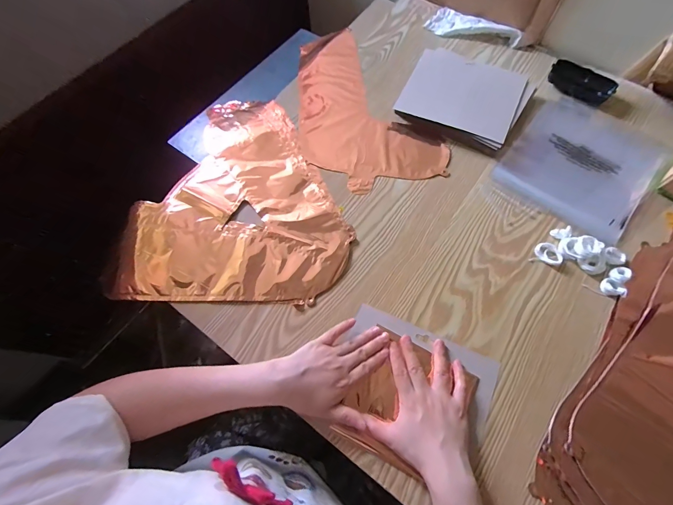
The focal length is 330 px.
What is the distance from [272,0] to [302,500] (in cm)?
136.0

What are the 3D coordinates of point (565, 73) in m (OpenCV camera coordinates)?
(0.424, -0.332, 0.610)

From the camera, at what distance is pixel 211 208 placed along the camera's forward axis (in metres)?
0.534

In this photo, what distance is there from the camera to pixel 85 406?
1.034ft

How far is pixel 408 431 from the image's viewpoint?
0.369m

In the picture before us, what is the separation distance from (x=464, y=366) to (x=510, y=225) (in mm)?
229

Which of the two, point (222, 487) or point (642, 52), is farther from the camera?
point (642, 52)

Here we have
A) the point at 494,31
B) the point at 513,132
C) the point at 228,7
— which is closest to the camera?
the point at 513,132

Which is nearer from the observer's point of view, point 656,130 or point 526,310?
point 526,310

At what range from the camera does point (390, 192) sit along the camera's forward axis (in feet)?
1.773

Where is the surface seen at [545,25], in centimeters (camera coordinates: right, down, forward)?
(40.5, -43.8, 63.7)

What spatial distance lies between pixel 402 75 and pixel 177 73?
0.736 meters

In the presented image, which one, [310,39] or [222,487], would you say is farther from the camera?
[310,39]

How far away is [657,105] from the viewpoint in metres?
0.594

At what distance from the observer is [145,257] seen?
51.4 centimetres

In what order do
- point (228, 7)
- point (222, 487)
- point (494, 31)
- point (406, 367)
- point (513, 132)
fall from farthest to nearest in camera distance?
1. point (228, 7)
2. point (494, 31)
3. point (513, 132)
4. point (406, 367)
5. point (222, 487)

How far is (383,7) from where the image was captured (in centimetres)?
72.3

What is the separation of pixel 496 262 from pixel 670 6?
0.527m

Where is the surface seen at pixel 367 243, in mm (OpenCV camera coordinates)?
(48, -14, 505)

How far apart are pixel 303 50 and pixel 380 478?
0.781m

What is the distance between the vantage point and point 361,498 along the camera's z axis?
1.572 feet

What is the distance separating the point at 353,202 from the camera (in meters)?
0.535

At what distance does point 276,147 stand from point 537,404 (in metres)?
0.543
